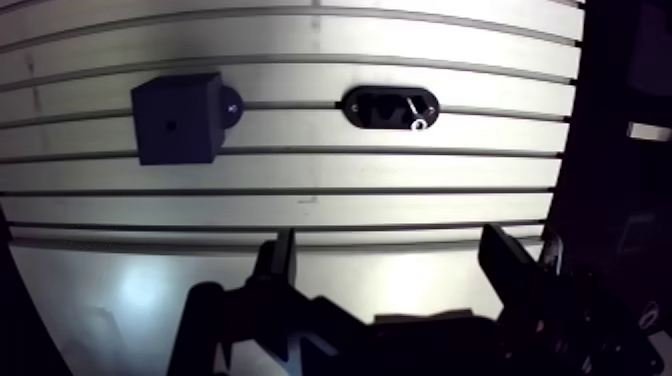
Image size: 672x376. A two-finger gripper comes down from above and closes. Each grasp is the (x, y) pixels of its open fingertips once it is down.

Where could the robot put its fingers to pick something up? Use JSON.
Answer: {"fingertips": [[409, 141], [414, 83]]}

